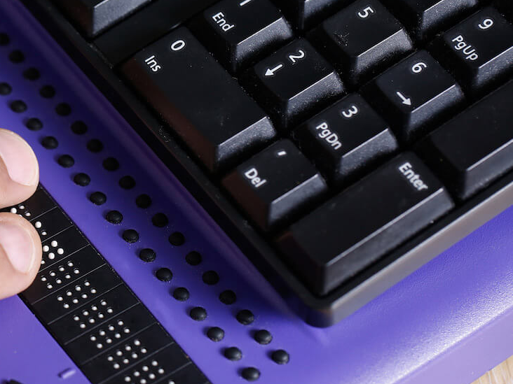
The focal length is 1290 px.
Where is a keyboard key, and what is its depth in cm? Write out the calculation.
Location: (364, 222)
Edges: (293, 268), (434, 178)
Size in pixels = √((434 - 293)² + (268 - 178)²) = 167 px
True size ≈ 3.6 cm
Distance = focal length · true size / size in pixels = 1290 · 3.6 / 167 = 27.8 cm
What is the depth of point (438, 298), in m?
0.293
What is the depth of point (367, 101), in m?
0.290
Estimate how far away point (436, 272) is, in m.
0.296
